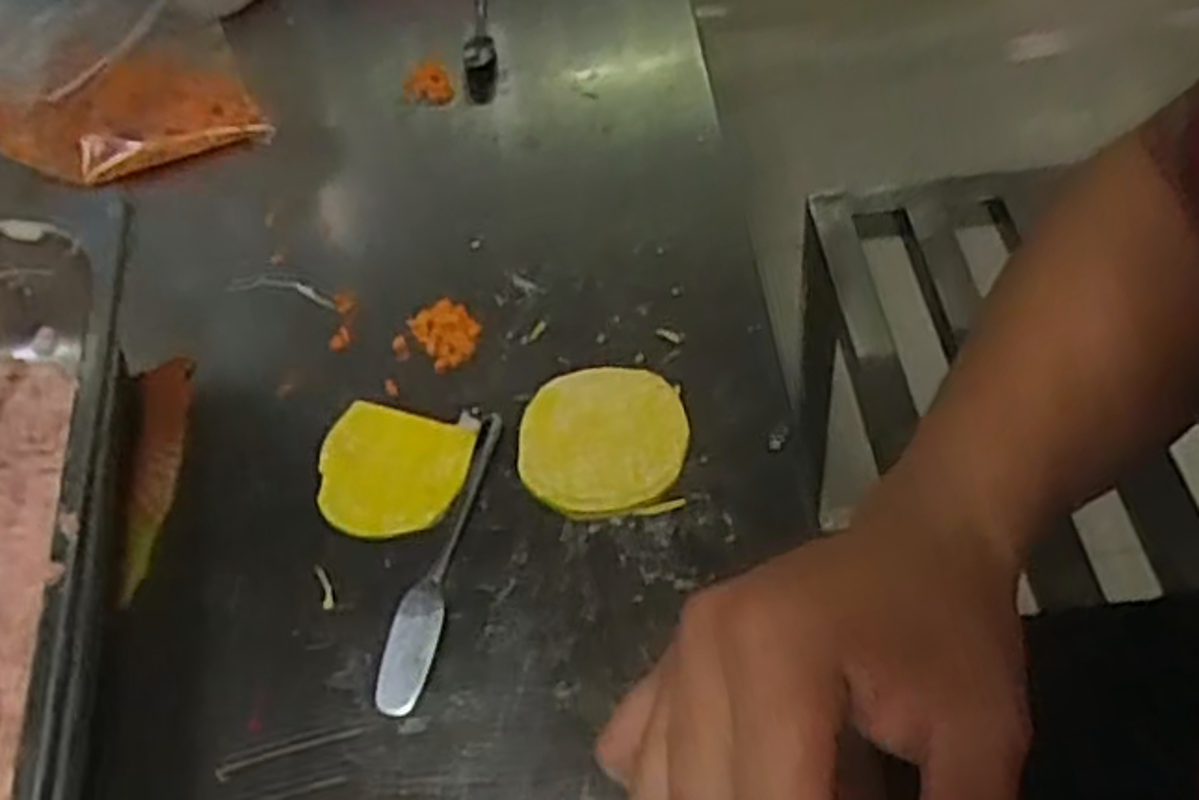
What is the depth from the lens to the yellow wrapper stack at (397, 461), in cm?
47.6
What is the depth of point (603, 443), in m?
0.477
